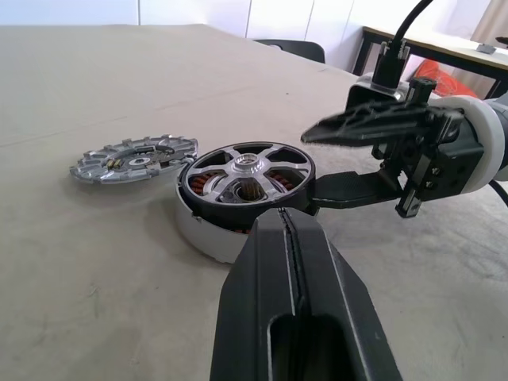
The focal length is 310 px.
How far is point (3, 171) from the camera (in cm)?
20.9
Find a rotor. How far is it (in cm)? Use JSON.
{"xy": [248, 172], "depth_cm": 18.2}
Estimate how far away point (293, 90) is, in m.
0.463
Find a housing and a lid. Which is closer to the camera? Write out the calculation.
Housing: pixel (208, 229), depth ≈ 16.4 cm
Lid: pixel (134, 157), depth ≈ 22.4 cm
Depths: 16.4 < 22.4
Closer: housing
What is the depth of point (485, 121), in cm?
17.2
